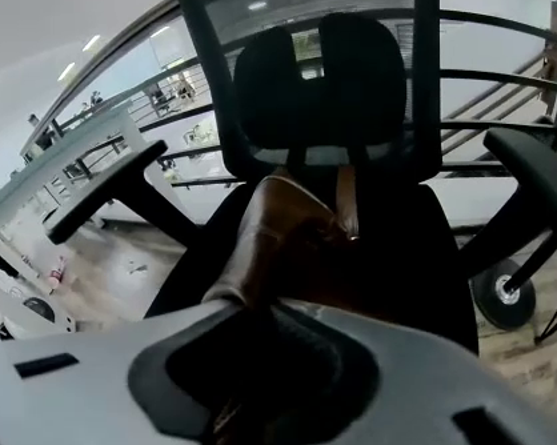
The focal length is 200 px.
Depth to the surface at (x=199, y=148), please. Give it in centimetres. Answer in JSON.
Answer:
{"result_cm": 81.4}
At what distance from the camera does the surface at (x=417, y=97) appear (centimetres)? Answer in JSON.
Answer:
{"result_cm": 25.9}
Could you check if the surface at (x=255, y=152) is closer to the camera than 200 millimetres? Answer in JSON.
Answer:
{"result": false}
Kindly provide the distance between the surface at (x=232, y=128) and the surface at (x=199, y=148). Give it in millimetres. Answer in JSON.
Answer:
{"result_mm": 506}
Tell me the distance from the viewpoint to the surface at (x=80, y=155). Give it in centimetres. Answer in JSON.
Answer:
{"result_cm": 41.8}
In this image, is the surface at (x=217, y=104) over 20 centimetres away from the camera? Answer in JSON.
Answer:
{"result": true}
